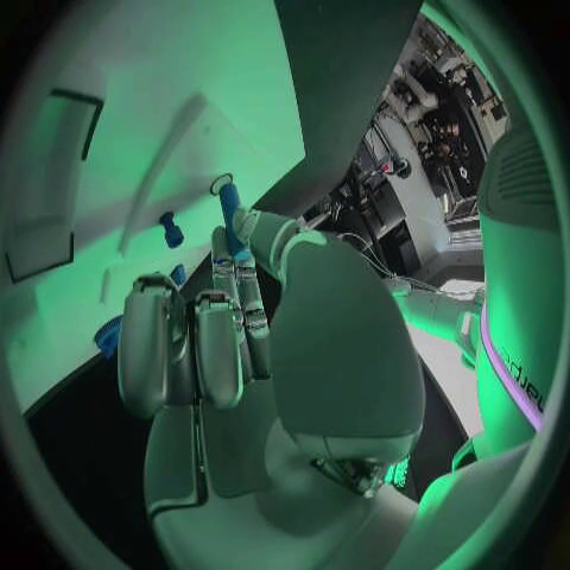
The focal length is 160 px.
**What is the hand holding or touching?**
A blue cylindrical object

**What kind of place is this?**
It looks like a cluttered lab or workshop, with a pale work surface lit in green.

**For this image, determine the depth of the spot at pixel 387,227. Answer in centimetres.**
116.4

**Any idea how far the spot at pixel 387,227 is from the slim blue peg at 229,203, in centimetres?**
146.6

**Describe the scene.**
A wide round view shows a robotic hand with thick grey fingers over a pale surface tinted by green light. A few blue objects are on or near the surface, and a cluttered room with equipment is visible at the upper right. Part of a robot's body with a purple light strip is on the right.

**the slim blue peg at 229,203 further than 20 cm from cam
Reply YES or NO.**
NO

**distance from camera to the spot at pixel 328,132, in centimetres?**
17.1

